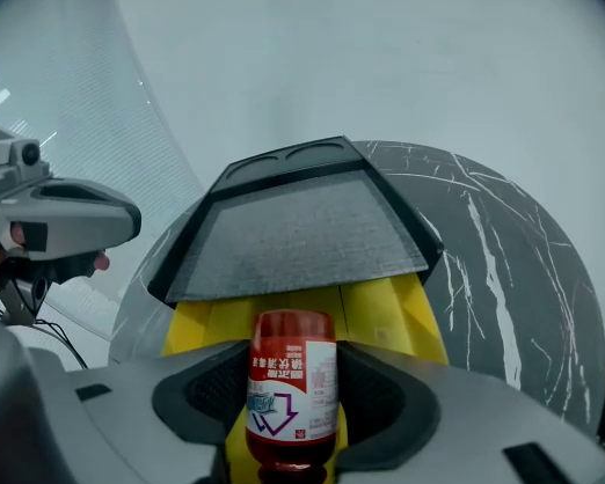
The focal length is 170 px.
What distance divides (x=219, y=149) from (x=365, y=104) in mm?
718

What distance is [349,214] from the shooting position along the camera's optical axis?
0.458 ft

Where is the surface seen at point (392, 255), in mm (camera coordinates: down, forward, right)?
(8, 103, 56)

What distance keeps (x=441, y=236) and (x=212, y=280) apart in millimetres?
249

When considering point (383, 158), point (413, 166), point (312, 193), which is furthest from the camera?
point (383, 158)

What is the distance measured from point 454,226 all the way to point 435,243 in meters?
0.164

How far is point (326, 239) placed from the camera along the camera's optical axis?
126 mm

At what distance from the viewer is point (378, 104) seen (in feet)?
1.424

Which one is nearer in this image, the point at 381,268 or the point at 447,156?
the point at 381,268

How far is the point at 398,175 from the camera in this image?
307 mm

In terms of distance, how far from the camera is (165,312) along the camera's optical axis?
7.49 inches

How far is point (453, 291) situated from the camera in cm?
13.4

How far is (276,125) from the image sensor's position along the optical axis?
62.5cm

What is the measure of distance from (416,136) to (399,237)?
1.737 ft

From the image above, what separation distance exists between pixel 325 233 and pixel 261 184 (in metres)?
0.118

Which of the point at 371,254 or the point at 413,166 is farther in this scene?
the point at 413,166

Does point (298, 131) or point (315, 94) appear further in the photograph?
point (298, 131)

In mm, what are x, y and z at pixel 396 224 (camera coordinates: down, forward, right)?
(-14, 121, 70)

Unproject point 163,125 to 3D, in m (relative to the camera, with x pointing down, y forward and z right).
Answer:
(-0.655, 0.717, -0.748)

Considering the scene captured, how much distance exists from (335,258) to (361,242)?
0.022 meters

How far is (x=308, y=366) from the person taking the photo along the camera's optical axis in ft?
0.208

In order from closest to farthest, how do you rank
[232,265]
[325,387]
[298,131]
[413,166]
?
1. [325,387]
2. [232,265]
3. [413,166]
4. [298,131]

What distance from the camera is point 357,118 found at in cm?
49.2
